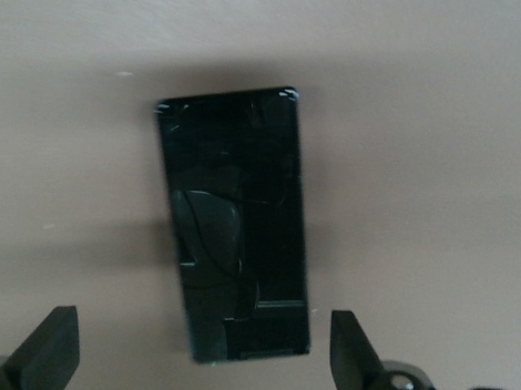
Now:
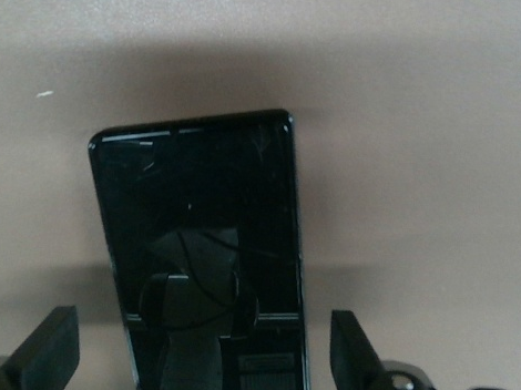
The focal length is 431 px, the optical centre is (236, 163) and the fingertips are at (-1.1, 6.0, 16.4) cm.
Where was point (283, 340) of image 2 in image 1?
[290, 278]
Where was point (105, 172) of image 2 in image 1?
[169, 130]
